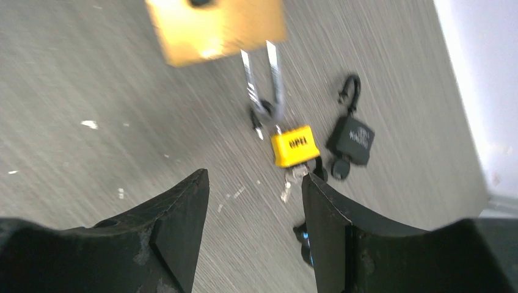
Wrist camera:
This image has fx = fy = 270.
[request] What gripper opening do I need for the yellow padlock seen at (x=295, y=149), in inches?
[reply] 1.8 in
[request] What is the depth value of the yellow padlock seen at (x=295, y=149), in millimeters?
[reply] 286 mm
